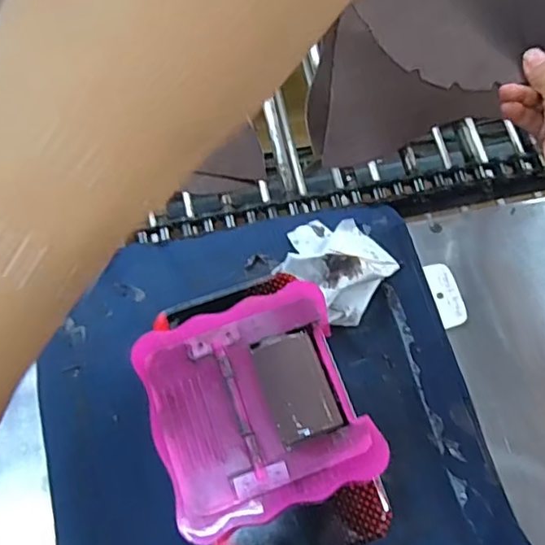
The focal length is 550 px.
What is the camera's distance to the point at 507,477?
388 mm

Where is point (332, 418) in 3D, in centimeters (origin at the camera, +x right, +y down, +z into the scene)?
(3.0, 7.4, 27.8)

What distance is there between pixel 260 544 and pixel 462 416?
0.607 feet

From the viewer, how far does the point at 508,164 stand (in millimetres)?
498

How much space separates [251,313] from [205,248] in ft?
0.549

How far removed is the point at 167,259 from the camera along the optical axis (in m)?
0.446

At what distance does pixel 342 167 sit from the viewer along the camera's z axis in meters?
0.499

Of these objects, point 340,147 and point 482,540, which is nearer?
point 482,540

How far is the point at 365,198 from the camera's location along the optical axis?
0.495 metres

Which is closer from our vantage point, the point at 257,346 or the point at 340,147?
the point at 257,346

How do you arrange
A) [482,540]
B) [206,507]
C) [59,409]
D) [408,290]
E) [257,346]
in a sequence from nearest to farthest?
[206,507], [257,346], [482,540], [59,409], [408,290]

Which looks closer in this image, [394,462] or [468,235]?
[394,462]

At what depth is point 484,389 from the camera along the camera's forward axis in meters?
0.407

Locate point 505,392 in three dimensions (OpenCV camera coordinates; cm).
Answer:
(17.3, 8.9, 40.6)

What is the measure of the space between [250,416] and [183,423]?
0.034 m

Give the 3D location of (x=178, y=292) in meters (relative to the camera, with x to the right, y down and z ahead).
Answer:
(-0.073, 0.015, 0.427)

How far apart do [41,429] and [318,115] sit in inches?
13.80

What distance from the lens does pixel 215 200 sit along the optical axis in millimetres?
489

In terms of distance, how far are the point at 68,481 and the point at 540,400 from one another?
0.342 m

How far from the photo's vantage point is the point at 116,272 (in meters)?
0.437

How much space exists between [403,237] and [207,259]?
0.163 m

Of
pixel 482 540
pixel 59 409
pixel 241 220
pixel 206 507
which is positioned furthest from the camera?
pixel 241 220

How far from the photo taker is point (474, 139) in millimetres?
502
